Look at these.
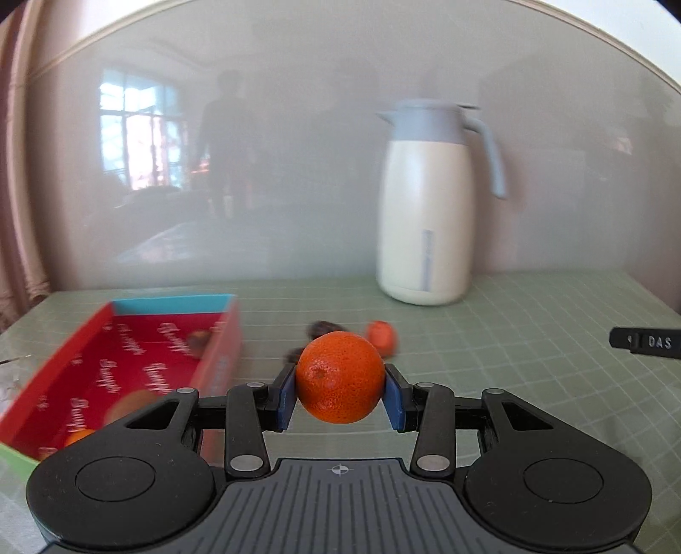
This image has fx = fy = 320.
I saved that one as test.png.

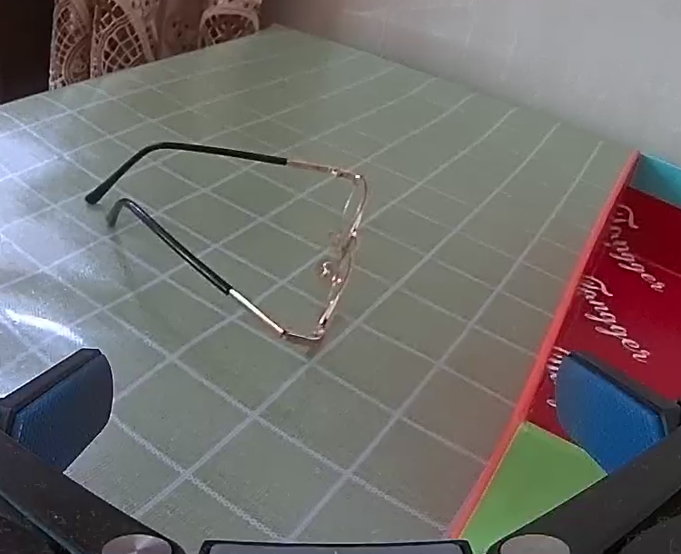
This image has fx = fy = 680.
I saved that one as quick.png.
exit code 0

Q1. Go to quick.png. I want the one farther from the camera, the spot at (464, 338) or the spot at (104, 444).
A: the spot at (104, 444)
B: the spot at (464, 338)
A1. B

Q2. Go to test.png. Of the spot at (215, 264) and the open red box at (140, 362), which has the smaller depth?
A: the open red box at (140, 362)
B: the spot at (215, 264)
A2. A

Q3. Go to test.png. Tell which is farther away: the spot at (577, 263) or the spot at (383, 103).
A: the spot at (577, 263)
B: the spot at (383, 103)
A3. A

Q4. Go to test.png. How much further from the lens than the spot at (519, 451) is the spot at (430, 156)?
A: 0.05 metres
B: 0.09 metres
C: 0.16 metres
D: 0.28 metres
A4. D

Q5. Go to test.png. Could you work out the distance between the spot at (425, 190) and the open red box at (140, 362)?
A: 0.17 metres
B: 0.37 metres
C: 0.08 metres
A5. B

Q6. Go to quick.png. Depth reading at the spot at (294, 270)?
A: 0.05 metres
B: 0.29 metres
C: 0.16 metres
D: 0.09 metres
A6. B

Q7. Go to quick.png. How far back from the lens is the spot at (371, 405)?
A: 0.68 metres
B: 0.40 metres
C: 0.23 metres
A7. C

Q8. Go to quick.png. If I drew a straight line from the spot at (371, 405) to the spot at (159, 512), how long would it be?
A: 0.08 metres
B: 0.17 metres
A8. A

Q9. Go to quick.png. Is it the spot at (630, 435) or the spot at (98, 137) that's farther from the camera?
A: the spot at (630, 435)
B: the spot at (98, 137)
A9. B

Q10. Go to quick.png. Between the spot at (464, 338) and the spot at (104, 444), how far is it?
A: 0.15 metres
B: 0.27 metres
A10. A

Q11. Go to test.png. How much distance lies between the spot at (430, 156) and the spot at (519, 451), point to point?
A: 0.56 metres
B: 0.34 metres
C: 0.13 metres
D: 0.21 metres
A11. B

